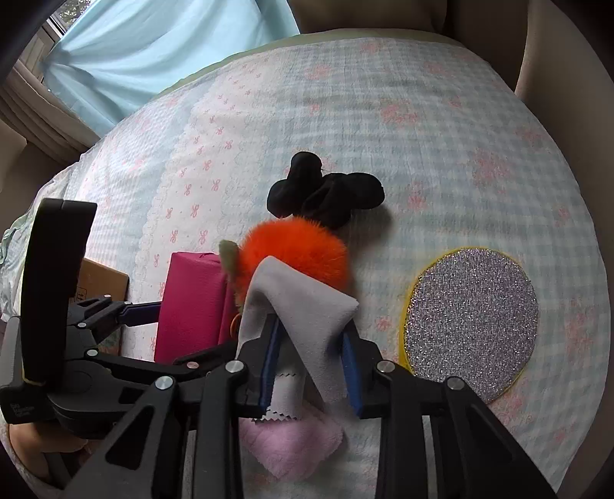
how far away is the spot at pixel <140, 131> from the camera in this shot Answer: The spot at pixel <140, 131> sits about 15.5 in away.
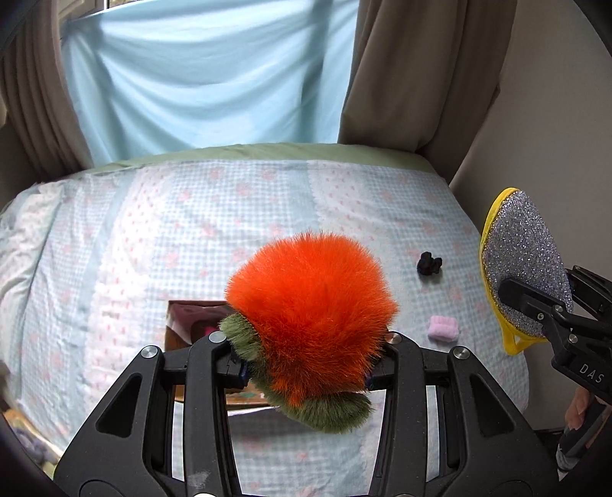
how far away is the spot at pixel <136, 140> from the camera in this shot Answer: The spot at pixel <136, 140> sits about 32.7 in away.
